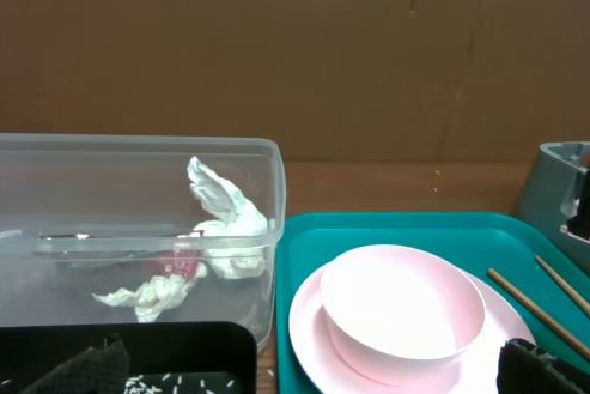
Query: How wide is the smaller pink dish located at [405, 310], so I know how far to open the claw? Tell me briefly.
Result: Around 4.6 inches, I'd say.
